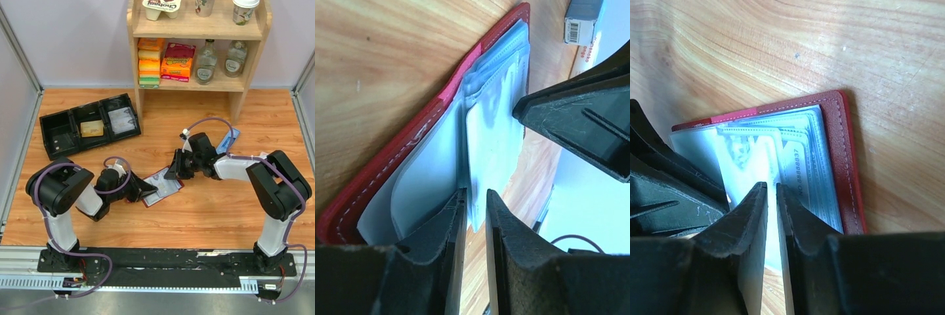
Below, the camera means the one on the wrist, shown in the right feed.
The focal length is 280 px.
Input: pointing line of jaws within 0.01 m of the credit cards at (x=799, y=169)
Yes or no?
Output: No
